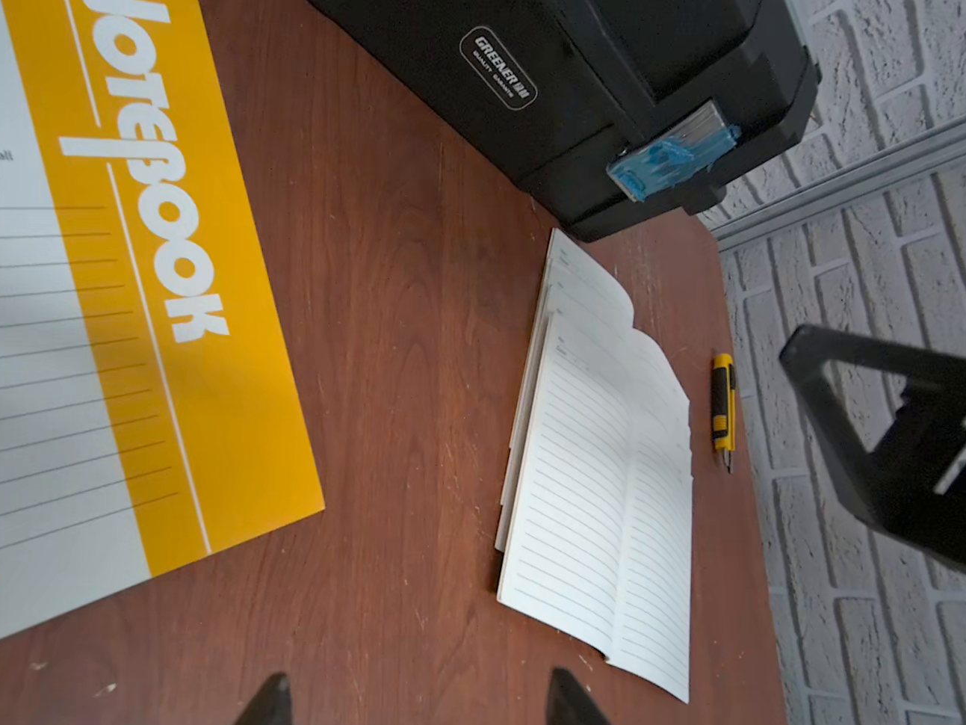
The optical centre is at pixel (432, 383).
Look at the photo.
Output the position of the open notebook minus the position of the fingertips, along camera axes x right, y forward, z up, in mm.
(141, 300, 2)

